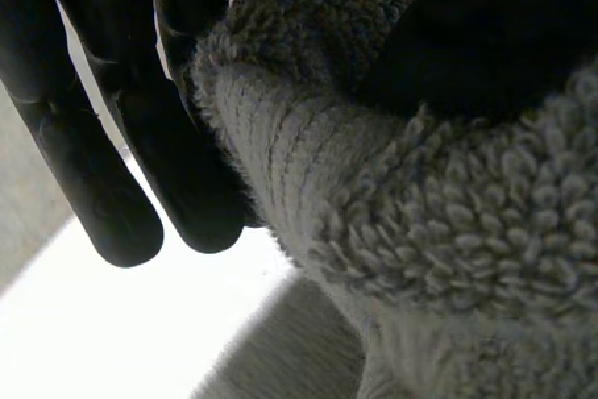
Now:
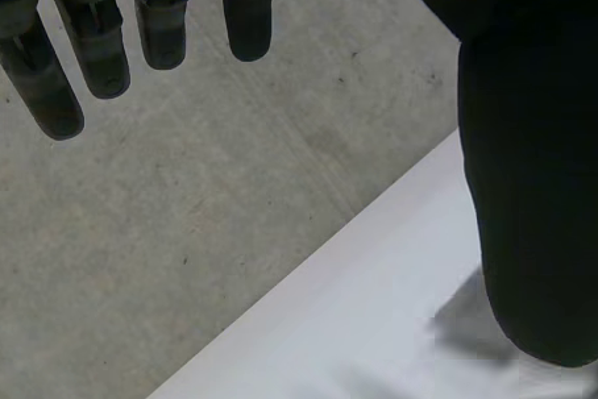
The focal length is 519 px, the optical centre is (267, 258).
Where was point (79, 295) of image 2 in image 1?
out of view
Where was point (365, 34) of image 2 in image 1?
out of view
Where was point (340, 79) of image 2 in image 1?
out of view
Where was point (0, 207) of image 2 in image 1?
out of view
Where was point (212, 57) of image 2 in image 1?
out of view
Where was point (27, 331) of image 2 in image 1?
out of view
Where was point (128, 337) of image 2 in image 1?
out of view
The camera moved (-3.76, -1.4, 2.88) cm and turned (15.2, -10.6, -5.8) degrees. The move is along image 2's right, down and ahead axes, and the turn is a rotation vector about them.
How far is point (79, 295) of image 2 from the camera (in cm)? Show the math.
Same point in image 1: out of view, so can't triangulate
Depth ≈ 62.3 cm
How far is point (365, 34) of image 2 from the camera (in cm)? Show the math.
Same point in image 1: out of view, so can't triangulate
Depth ≈ 68.2 cm
